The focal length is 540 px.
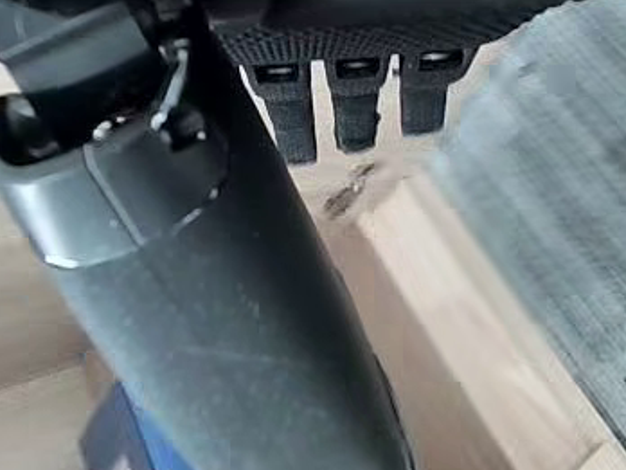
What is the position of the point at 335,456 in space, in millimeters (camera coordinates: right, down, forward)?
(3, 33, 86)

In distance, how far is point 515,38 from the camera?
2.249 ft

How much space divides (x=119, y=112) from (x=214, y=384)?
3.7 cm

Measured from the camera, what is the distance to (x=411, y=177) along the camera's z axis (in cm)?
76.7

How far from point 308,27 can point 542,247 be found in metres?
0.717

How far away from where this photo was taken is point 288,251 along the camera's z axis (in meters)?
0.074

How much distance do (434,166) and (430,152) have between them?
5.1 cm

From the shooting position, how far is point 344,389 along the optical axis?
0.084m

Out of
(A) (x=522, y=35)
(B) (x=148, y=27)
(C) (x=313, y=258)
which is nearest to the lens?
(B) (x=148, y=27)

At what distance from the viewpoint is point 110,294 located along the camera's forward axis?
6.4 cm

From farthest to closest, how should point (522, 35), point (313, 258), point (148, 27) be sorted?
point (522, 35) > point (313, 258) > point (148, 27)

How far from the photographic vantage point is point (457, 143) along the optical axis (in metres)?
0.777

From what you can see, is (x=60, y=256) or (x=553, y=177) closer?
(x=60, y=256)

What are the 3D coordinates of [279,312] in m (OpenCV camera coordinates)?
(-0.005, 0.010, 0.073)

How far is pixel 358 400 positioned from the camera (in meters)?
0.087

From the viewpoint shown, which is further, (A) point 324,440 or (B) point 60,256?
(A) point 324,440

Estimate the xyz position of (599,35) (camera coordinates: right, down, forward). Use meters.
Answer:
(0.319, -0.224, 0.618)

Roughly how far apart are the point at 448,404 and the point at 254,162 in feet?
2.626

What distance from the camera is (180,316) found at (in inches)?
2.64

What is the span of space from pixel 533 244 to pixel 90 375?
0.595 meters

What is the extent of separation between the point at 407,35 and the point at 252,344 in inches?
1.87

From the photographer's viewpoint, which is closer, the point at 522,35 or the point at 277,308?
the point at 277,308

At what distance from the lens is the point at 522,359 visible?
2.317 ft
